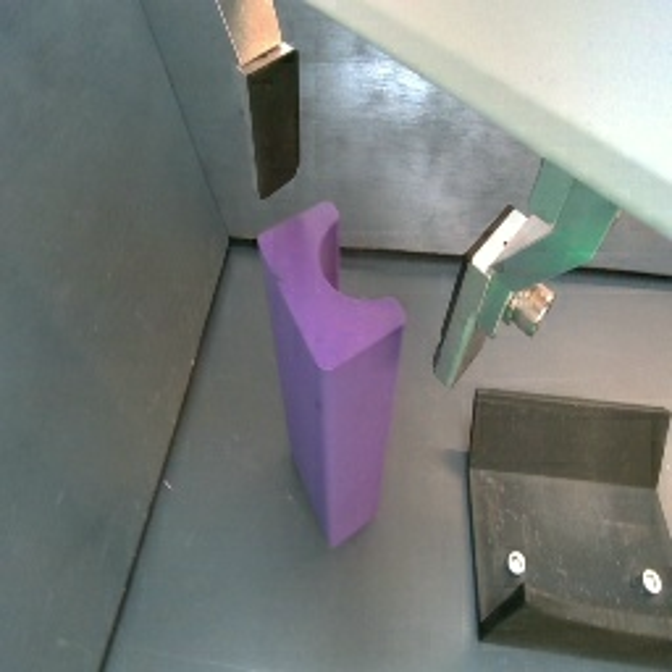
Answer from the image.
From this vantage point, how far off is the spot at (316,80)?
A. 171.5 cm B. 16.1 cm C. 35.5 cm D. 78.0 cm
C. 35.5 cm
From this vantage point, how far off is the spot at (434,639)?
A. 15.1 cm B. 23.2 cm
B. 23.2 cm
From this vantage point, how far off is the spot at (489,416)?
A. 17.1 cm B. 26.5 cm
B. 26.5 cm
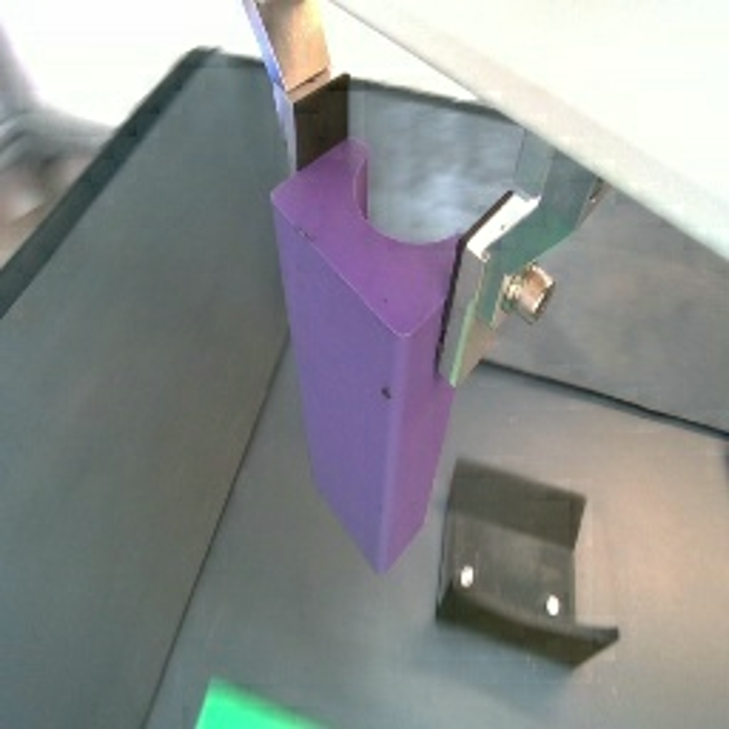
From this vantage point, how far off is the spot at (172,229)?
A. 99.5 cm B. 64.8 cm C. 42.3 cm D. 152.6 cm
C. 42.3 cm
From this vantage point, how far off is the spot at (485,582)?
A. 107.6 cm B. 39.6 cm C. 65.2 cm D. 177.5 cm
B. 39.6 cm
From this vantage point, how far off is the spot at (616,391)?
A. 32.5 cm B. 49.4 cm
B. 49.4 cm
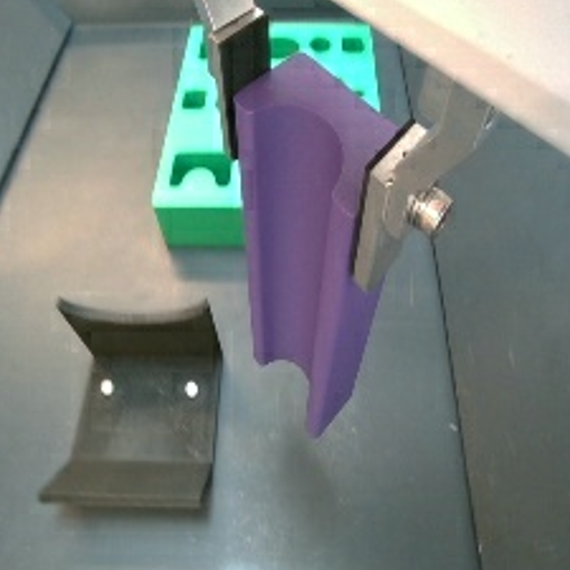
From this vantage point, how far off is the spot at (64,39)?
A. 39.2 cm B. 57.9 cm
B. 57.9 cm
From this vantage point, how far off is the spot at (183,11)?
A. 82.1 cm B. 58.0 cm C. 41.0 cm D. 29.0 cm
B. 58.0 cm
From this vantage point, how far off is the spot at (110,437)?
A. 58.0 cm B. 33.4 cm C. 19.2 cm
B. 33.4 cm
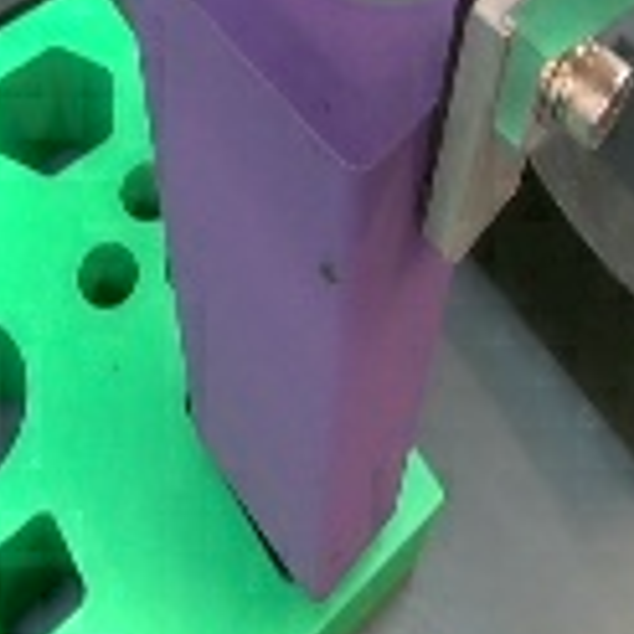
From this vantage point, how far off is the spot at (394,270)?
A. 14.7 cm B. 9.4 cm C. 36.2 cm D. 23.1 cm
A. 14.7 cm
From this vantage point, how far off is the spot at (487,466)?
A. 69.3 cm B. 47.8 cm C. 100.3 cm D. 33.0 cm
D. 33.0 cm
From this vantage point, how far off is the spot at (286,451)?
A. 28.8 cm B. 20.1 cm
B. 20.1 cm
